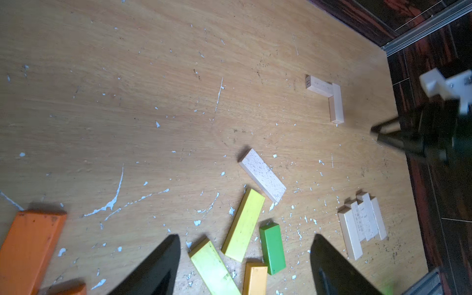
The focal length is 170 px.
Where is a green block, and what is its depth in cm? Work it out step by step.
Position in the image: (271, 237)
Opposite edges: (262, 250), (283, 247)
Apparent span = √((283 - 262)² + (250 - 247)²) = 21 px
Real span ≈ 3.2 cm
Distance = focal length · real span / apparent span = 170 · 3.2 / 21 = 25.9 cm
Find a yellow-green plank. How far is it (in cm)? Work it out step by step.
Position in the image: (238, 238)
Opposite edges: (233, 220), (254, 229)
Apparent span = √((254 - 233)² + (229 - 220)²) = 23 px
Real span ≈ 3.3 cm
Distance = focal length · real span / apparent span = 170 · 3.3 / 23 = 24.4 cm
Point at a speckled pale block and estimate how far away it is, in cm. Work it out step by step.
Position in the image: (251, 163)
Opposite edges: (245, 155), (281, 196)
Apparent span = √((281 - 245)² + (196 - 155)²) = 55 px
Real span ≈ 9.1 cm
Distance = focal length · real span / apparent span = 170 · 9.1 / 55 = 28.1 cm
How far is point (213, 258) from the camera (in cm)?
20.8
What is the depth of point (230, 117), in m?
0.268
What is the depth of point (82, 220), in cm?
16.8
